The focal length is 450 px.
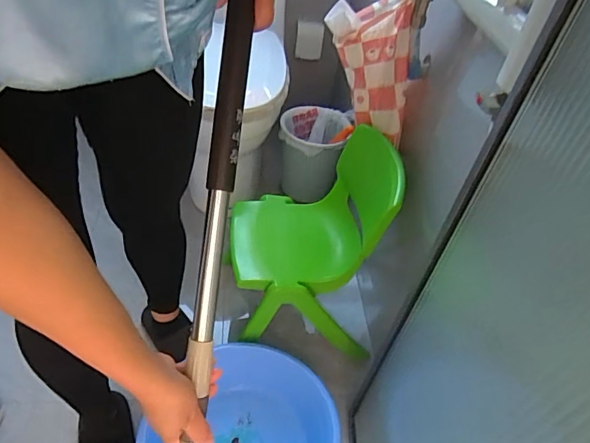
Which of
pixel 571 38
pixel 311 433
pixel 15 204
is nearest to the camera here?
pixel 15 204

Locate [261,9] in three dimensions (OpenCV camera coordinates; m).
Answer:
(-0.035, -0.226, 0.496)

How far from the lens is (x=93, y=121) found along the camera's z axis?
0.811 metres

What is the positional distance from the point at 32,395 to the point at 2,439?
98 mm

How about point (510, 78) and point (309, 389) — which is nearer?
point (510, 78)

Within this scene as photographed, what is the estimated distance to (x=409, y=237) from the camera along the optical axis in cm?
106.6

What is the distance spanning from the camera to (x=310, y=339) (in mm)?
1159

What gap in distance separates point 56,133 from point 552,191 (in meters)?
0.748

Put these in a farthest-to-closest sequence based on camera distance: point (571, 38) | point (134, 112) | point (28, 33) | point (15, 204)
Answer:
point (134, 112), point (571, 38), point (15, 204), point (28, 33)

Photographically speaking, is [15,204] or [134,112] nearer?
[15,204]

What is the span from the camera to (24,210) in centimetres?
35.5

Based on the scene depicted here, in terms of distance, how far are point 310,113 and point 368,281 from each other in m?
0.664

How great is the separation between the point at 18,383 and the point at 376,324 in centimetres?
89.6

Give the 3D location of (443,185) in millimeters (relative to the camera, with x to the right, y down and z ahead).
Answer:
(337, -79, 1019)

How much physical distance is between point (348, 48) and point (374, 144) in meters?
0.225

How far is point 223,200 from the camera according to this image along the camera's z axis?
0.504 metres

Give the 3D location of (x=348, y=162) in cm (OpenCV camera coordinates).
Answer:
(13.1, -14.4, 111.4)

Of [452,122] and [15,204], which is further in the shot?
[452,122]

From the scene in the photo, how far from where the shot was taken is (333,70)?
1.820 meters

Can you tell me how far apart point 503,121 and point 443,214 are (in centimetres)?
52.7

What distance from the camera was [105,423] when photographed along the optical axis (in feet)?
3.170

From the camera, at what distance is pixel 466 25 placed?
924mm

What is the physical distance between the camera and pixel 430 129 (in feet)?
3.330
